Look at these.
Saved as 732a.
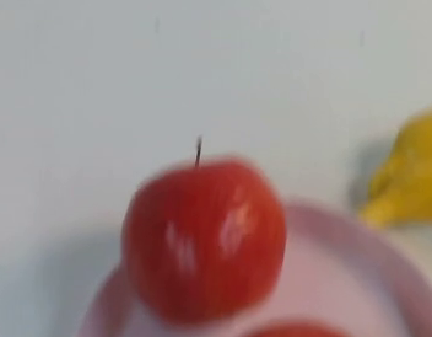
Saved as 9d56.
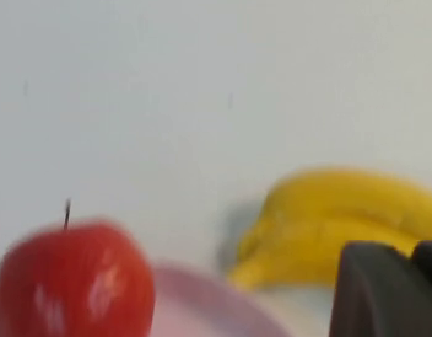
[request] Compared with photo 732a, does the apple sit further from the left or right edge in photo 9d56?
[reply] right
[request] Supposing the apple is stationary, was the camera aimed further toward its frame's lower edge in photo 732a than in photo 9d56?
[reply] yes
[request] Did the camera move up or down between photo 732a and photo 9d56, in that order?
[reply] up
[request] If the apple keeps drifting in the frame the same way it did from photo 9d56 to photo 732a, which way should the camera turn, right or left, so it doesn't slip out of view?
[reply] right
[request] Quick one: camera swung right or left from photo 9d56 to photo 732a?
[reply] left
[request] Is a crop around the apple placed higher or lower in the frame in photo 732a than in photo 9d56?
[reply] higher
